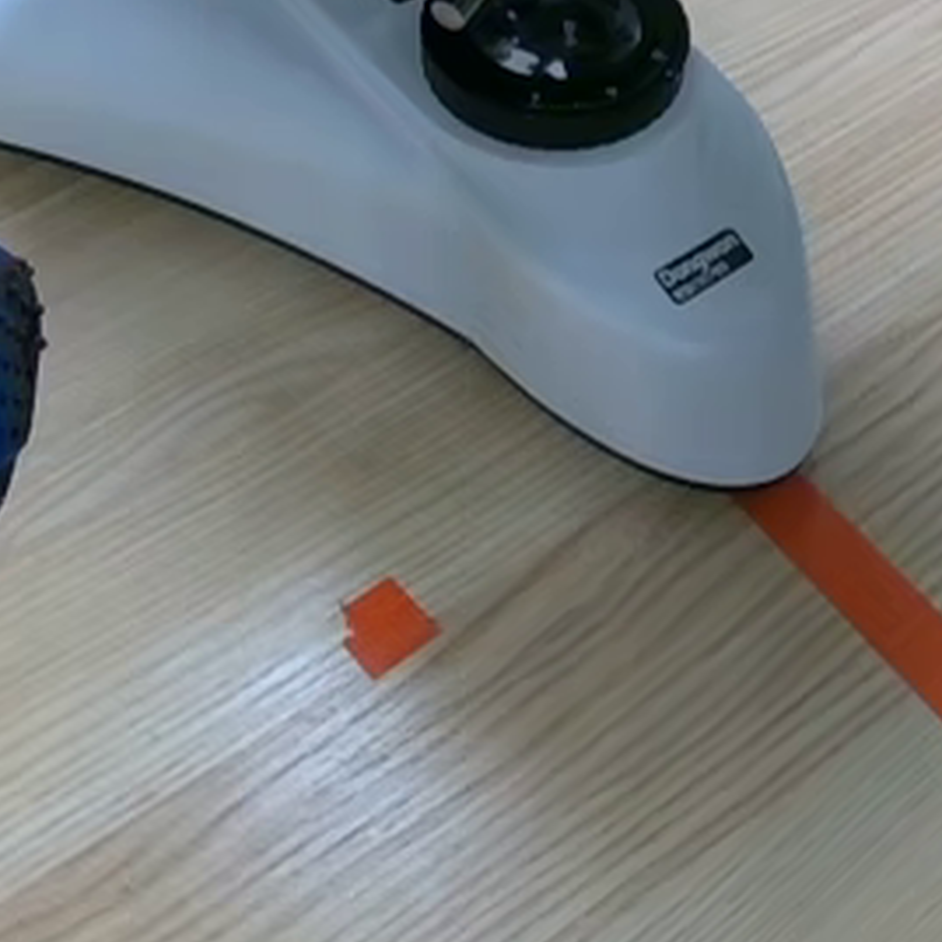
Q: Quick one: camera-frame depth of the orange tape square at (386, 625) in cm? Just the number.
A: 32.9
